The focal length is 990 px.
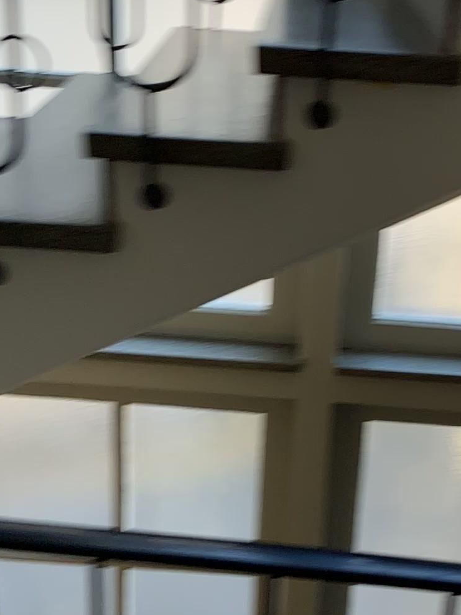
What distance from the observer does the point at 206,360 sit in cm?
401

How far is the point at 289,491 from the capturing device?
4.23 m

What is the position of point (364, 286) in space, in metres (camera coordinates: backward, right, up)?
(-3.84, 0.52, 0.08)

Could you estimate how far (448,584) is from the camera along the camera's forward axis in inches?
44.9

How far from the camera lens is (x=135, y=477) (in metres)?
4.54

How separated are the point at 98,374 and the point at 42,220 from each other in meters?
2.28

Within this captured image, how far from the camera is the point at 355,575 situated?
1.13 m

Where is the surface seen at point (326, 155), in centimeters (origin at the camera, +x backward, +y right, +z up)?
(-174, 17, 27)

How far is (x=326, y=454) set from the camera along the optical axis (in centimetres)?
406

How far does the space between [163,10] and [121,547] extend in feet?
9.03

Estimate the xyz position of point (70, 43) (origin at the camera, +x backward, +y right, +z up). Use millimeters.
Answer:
(-3233, -509, 845)

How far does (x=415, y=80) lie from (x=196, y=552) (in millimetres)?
921

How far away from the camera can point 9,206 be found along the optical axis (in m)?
1.90

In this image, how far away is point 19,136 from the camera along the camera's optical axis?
221cm

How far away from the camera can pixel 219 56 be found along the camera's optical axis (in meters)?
2.19
